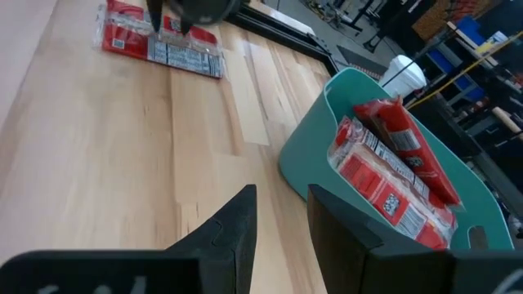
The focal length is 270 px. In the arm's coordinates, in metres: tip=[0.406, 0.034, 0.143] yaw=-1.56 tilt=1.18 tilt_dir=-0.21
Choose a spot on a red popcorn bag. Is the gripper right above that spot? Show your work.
Red popcorn bag: at (384, 114)
Going straight down, the gripper lands at: (177, 292)
Offset right in the picture: about 0.168 m
Offset up in the picture: about 0.182 m
Picture right, in the arm's axes = (cos(yaw), sin(yaw)) = (cos(-1.56), sin(-1.56)) = (0.011, -1.000)
Picture up, in the arm's axes = (-sin(yaw), cos(yaw)) = (1.000, 0.011)
Move = offset right * picture right + offset up * picture up = 0.168 * (0.011, -1.000) + 0.182 * (1.000, 0.011) = (0.184, -0.166) m
Goal = tip + move = (0.406, 0.034) + (0.184, -0.166) = (0.590, -0.132) m
Distance to move = sqrt(0.184^2 + (-0.166)^2) = 0.248 m
Lined up (within 0.02 m)? 0.248 >= 0.02, so no
